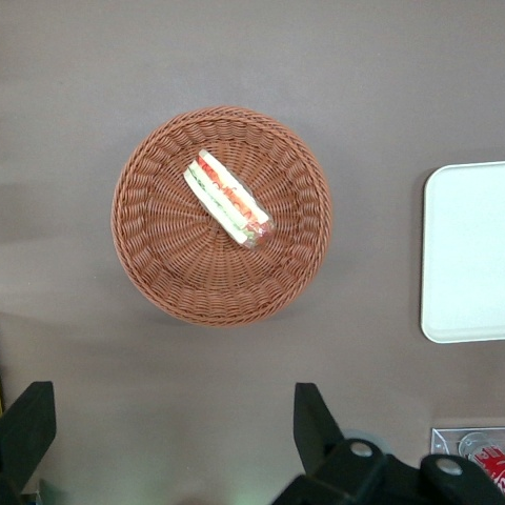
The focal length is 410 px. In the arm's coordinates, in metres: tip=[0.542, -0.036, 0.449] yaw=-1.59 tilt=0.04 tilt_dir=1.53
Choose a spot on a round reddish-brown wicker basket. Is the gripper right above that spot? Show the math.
Round reddish-brown wicker basket: pixel (168, 254)
Where the gripper would land: (209, 244)
Offset right in the picture ≈ -0.059 m
Offset up in the picture ≈ -0.013 m
Picture right, in the arm's axes = (cos(yaw), sin(yaw)) = (cos(-1.59), sin(-1.59)) = (-0.019, -1.000)
Picture up, in the arm's axes = (-sin(yaw), cos(yaw)) = (1.000, -0.019)
Move = offset right * picture right + offset up * picture up = -0.059 * (-0.019, -1.000) + (-0.013) * (1.000, -0.019) = (-0.012, 0.059) m
New position = tip + move = (0.542, -0.036) + (-0.012, 0.059) = (0.530, 0.023) m
Distance to move = sqrt((-0.012)^2 + 0.059^2) = 0.060 m
Lined up (within 0.02 m)? 0.060 >= 0.02, so no
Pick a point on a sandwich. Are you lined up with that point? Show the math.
Sandwich: pixel (228, 201)
Where the gripper would land: (209, 244)
Offset right in the picture ≈ 0.027 m
Offset up in the picture ≈ 0.065 m
Picture right, in the arm's axes = (cos(yaw), sin(yaw)) = (cos(-1.59), sin(-1.59)) = (-0.019, -1.000)
Picture up, in the arm's axes = (-sin(yaw), cos(yaw)) = (1.000, -0.019)
Move = offset right * picture right + offset up * picture up = 0.027 * (-0.019, -1.000) + 0.065 * (1.000, -0.019) = (0.064, -0.028) m
New position = tip + move = (0.542, -0.036) + (0.064, -0.028) = (0.606, -0.064) m
Distance to move = sqrt(0.064^2 + (-0.028)^2) = 0.070 m
Lined up (within 0.02 m)? 0.070 >= 0.02, so no
